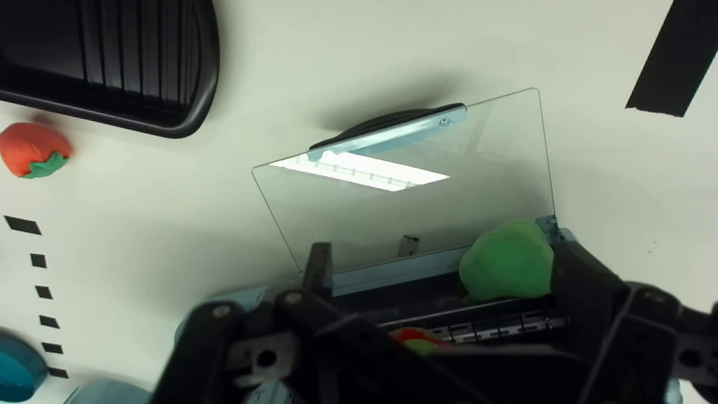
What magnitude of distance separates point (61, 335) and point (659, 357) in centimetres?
68.3

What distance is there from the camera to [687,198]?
38.5 cm

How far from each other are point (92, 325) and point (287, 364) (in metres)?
0.556

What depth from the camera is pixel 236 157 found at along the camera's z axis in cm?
41.0

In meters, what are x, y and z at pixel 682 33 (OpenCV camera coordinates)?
(0.251, -0.133, 0.321)

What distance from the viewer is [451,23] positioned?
0.333 meters

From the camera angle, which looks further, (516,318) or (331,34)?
(516,318)

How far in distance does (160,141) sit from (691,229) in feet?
1.731

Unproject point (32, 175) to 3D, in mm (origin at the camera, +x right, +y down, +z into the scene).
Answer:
(-313, -26, 393)

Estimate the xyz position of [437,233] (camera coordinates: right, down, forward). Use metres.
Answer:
(0.080, 0.031, 0.426)

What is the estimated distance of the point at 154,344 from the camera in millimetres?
549

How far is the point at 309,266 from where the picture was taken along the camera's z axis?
13.6cm

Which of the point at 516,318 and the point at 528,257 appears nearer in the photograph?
the point at 528,257

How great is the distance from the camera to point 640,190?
38.5 centimetres

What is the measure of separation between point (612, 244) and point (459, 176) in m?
0.173

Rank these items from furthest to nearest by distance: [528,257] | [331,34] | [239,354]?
[331,34] > [528,257] > [239,354]

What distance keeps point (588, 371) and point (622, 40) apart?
334 millimetres

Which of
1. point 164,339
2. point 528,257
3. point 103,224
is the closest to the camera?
point 528,257

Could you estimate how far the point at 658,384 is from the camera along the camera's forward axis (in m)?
0.077

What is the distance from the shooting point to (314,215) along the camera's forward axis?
0.431 metres

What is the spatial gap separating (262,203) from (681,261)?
430mm

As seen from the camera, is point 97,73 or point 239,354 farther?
point 97,73

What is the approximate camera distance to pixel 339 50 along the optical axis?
353 millimetres
